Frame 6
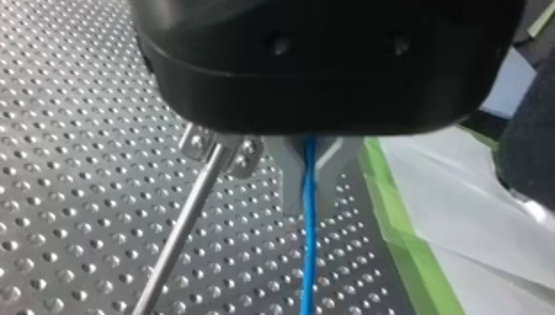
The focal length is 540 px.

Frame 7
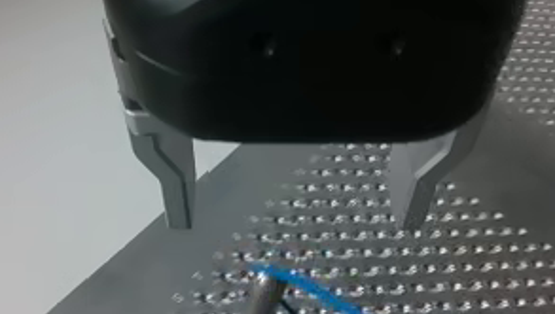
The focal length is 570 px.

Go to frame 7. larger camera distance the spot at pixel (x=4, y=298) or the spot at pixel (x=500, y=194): The spot at pixel (x=500, y=194).
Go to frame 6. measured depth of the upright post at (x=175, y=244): 23.9 cm.
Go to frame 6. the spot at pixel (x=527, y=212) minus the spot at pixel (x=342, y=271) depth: 36.2 cm.
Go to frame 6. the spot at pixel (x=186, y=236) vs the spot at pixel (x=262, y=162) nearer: The spot at pixel (x=186, y=236).
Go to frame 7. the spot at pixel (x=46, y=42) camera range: 47.8 cm.
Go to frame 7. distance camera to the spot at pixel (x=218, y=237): 38.0 cm.
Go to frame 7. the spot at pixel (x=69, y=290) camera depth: 33.8 cm.
